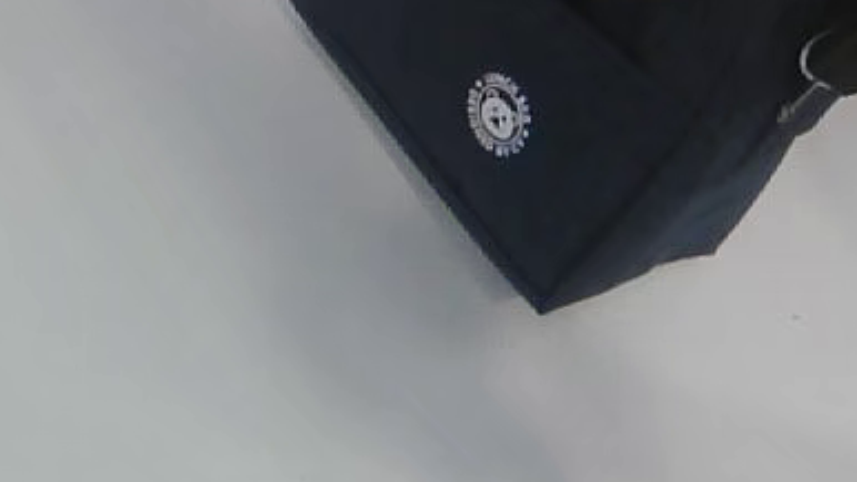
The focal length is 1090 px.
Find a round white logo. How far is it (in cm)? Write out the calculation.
Position in the image: (505, 112)
Opposite edges: (478, 81), (519, 149)
Apparent size = sqrt((519 - 478)^2 + (149 - 81)^2) = 79 px
Physical size: about 3.3 cm
Distance = focal length * physical size / apparent size = 1090 * 3.3 / 79 = 45.5 cm
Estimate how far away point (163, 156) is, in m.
0.52
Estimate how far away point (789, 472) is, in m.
0.51
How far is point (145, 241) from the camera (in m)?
0.50
